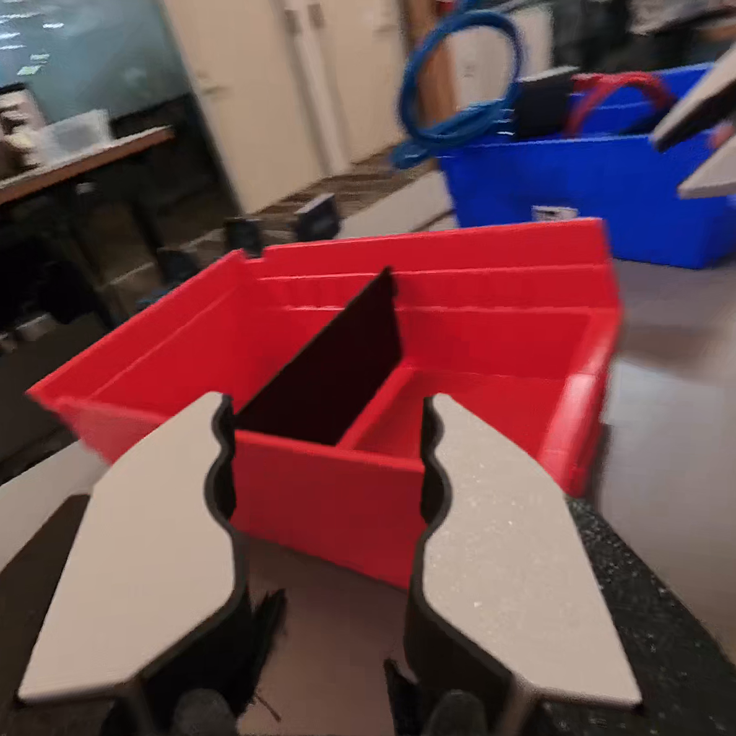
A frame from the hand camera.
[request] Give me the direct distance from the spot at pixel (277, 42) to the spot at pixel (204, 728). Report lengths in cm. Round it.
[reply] 496 cm.
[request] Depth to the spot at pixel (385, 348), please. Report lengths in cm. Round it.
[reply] 37 cm.
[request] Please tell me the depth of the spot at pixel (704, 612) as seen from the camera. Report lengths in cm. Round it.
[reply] 20 cm.
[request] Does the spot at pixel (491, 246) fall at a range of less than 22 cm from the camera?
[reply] No.
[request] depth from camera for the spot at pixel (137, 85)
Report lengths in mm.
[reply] 3578 mm.
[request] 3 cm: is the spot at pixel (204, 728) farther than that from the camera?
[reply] Yes.
